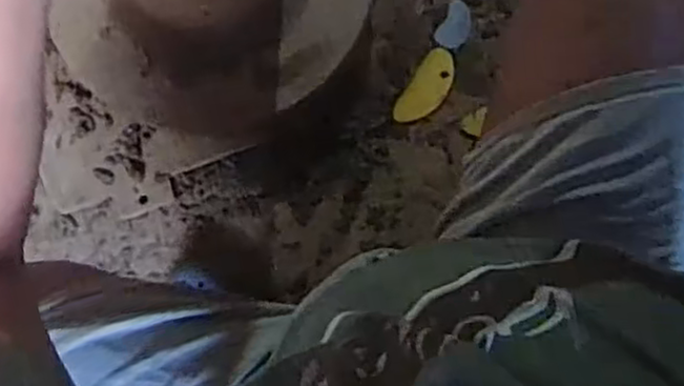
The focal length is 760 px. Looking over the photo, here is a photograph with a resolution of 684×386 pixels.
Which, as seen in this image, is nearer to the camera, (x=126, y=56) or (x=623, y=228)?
(x=623, y=228)

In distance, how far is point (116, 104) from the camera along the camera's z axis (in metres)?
0.969

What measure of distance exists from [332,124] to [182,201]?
0.717 feet

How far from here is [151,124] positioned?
975 mm

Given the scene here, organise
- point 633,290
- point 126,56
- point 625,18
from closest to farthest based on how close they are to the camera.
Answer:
point 633,290 < point 625,18 < point 126,56

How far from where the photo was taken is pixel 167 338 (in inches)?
22.98

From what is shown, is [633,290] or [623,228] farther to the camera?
[623,228]

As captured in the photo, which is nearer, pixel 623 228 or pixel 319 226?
pixel 623 228

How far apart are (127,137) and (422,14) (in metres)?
0.416

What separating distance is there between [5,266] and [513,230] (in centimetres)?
36.2

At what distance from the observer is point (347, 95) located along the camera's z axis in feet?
3.220

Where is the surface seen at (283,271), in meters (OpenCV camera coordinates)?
(-0.074, 0.099, 0.969)

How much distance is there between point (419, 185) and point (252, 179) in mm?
219

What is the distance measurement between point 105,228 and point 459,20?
532 millimetres

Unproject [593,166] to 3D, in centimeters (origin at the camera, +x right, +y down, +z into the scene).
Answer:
(18.5, -1.9, 55.5)

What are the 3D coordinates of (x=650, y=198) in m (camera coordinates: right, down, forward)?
(0.229, 0.004, 0.558)

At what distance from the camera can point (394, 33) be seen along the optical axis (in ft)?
3.289

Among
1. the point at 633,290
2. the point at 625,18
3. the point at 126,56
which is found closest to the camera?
the point at 633,290

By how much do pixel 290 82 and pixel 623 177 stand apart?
46.8 cm

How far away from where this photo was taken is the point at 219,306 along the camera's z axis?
62.1cm

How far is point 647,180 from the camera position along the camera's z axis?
554 mm

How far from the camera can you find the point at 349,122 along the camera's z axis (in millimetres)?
982

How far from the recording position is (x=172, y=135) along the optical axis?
979 millimetres
